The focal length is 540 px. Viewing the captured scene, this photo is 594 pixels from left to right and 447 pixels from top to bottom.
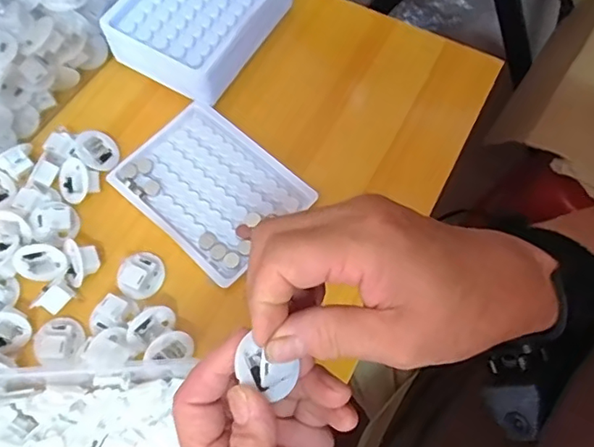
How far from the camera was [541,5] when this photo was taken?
116.7cm

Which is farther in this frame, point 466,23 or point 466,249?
point 466,23

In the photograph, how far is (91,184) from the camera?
15.35 inches

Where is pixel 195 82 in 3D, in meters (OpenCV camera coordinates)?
(-0.077, -0.107, 0.405)

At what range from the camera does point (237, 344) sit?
24.3 cm

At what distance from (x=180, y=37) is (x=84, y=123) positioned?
4.43 inches

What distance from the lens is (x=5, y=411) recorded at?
0.313 metres

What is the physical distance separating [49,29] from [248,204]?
0.617 feet

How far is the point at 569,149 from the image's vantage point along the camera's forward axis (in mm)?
498

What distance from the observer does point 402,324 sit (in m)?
0.214

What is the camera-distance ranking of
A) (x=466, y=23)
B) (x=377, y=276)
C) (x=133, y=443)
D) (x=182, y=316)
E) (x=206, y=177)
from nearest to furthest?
1. (x=377, y=276)
2. (x=133, y=443)
3. (x=182, y=316)
4. (x=206, y=177)
5. (x=466, y=23)

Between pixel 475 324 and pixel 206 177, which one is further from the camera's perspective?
pixel 206 177

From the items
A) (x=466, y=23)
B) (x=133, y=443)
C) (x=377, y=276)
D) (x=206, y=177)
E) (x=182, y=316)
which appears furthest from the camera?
(x=466, y=23)

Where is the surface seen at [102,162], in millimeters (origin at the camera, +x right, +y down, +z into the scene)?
(-145, -45, 400)

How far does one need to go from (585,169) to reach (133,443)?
43.6cm

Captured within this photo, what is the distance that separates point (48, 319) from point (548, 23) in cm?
118.5

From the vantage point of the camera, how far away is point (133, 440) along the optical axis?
0.313 m

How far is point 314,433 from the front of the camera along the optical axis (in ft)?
0.882

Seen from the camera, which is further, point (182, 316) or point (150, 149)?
point (150, 149)

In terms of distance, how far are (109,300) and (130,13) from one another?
222 mm

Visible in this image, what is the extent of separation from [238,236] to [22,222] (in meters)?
0.150

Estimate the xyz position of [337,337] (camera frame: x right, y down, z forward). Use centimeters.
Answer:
(1.7, 4.8, 22.4)

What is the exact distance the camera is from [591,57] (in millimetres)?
644
